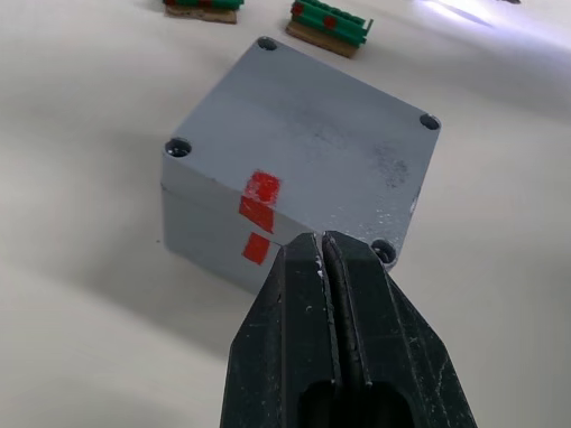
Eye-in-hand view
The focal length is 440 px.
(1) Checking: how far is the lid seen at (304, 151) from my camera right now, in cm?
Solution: 14.8
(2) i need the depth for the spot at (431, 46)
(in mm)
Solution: 299
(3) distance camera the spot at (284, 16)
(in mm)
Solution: 277
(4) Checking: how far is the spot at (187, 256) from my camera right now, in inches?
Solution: 6.5
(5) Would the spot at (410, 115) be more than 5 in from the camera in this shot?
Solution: Yes.
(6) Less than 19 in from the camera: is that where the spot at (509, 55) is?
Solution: Yes.
